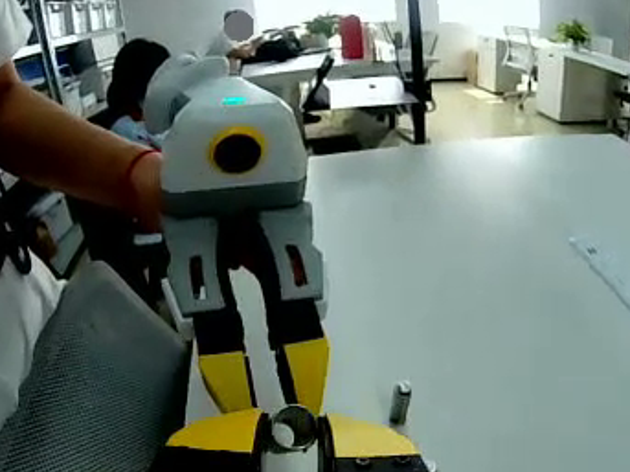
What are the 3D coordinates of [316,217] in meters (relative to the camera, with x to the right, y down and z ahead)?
(0.003, -0.030, 0.652)

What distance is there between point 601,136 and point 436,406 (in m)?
1.059

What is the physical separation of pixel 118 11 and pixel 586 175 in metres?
3.503

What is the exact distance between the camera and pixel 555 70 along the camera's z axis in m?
3.124

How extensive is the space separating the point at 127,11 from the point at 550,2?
207.03 inches

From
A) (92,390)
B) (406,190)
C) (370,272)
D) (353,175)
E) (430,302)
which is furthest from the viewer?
(353,175)

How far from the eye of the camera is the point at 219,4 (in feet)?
12.006

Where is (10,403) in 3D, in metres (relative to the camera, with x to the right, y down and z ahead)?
(-0.188, 0.108, 0.172)

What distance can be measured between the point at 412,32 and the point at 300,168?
37.30 inches

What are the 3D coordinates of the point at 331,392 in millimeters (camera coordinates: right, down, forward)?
(19, 156, 369)

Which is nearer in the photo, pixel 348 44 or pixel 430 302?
pixel 430 302

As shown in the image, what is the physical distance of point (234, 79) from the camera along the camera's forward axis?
0.186 m

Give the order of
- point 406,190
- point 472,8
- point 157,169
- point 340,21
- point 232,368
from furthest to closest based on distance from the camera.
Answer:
point 472,8 → point 340,21 → point 406,190 → point 157,169 → point 232,368

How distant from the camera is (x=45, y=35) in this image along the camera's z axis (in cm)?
142.4

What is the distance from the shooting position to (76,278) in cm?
33.3

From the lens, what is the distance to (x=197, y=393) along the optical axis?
0.371m

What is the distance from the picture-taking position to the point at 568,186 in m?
0.682

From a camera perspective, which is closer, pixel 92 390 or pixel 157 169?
pixel 157 169

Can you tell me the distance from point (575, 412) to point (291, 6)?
4428 millimetres

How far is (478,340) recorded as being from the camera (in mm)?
405

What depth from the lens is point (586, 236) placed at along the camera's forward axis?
542 millimetres

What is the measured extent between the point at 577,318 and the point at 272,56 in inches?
105.56

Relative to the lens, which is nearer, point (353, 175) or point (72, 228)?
point (353, 175)
